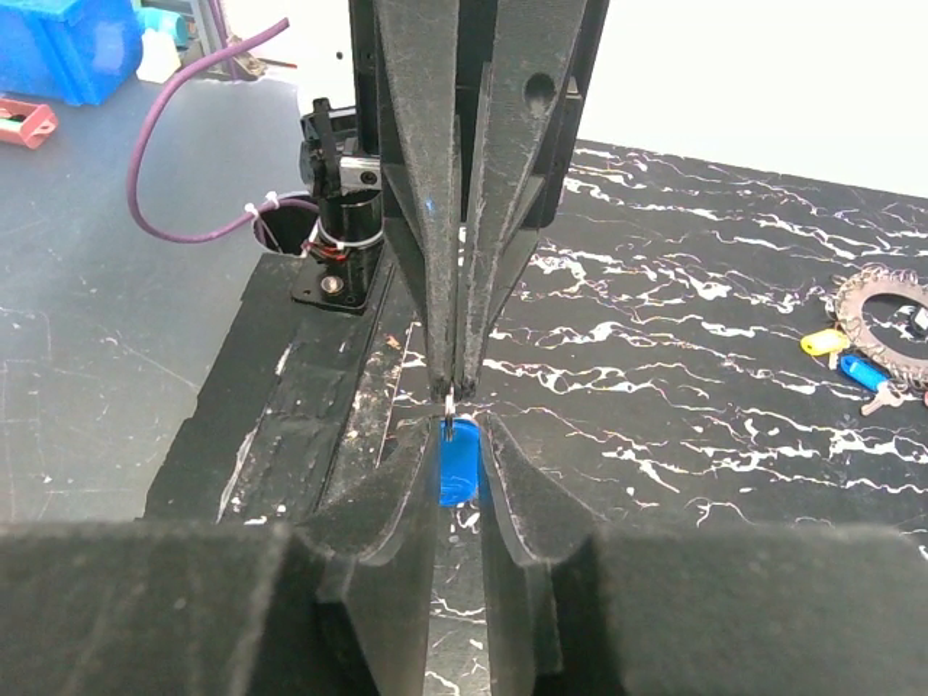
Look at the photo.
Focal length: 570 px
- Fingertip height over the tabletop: 0.271m.
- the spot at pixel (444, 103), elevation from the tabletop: 0.327m.
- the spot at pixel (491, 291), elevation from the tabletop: 0.296m.
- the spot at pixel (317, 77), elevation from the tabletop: 0.172m.
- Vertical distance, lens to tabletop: 0.402m.
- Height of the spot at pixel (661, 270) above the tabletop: 0.000m.
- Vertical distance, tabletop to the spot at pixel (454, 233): 0.305m.
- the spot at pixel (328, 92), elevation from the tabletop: 0.164m.
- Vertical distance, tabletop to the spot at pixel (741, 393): 0.000m.
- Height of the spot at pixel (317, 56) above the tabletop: 0.185m.
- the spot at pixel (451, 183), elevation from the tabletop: 0.313m.
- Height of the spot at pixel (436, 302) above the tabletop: 0.294m.
